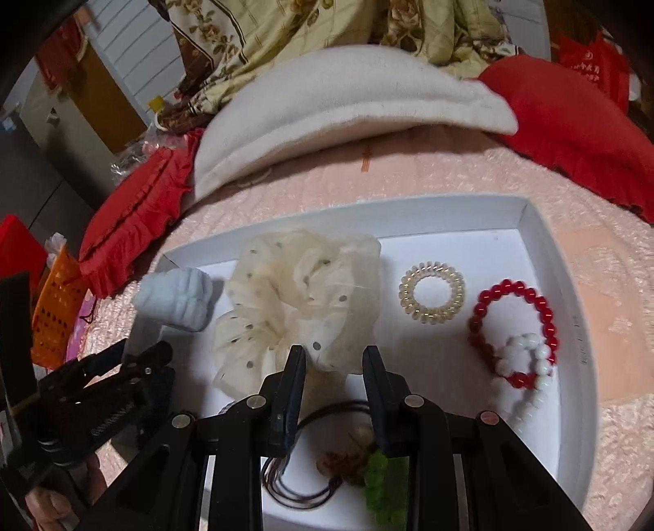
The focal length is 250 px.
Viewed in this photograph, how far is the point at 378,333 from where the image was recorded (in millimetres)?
147

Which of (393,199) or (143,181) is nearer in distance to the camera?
(393,199)

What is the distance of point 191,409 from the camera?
15.8cm

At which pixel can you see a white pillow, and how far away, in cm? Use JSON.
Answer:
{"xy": [348, 102], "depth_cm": 18.8}

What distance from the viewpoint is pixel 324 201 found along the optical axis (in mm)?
225

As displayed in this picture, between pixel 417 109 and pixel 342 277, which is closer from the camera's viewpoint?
pixel 342 277

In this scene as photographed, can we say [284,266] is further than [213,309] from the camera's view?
No

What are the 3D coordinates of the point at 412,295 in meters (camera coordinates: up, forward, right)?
(-0.003, 0.150, 0.051)

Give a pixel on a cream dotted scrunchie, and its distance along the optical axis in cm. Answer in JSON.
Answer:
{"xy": [298, 302], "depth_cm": 14.3}

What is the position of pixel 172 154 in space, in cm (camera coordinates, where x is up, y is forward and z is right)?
(20.6, 28.7, -23.7)

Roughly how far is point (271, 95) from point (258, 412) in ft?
0.971

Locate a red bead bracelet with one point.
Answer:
(515, 322)

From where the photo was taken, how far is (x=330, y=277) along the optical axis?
0.132m

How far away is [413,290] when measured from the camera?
152mm

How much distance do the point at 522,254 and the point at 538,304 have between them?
4.3cm

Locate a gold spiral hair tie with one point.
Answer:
(432, 292)

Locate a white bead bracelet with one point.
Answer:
(527, 367)

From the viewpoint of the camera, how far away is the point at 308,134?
21.0 centimetres

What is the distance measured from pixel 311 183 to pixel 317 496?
26.9cm

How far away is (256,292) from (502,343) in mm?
152

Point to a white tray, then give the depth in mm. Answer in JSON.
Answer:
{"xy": [531, 228], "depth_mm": 128}

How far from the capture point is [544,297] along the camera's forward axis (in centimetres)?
11.4

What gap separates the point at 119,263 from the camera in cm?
25.2
